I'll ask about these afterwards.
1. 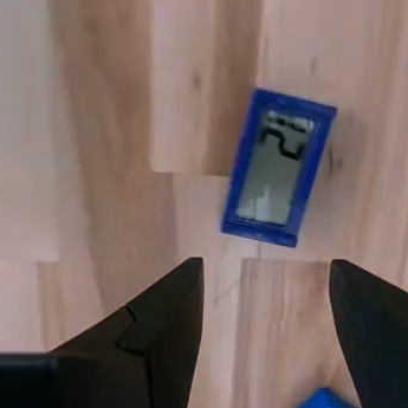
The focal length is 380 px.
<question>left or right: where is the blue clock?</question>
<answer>right</answer>
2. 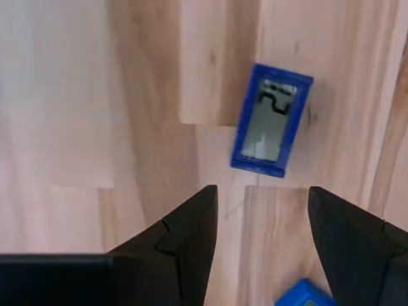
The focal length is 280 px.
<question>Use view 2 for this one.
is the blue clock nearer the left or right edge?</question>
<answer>right</answer>
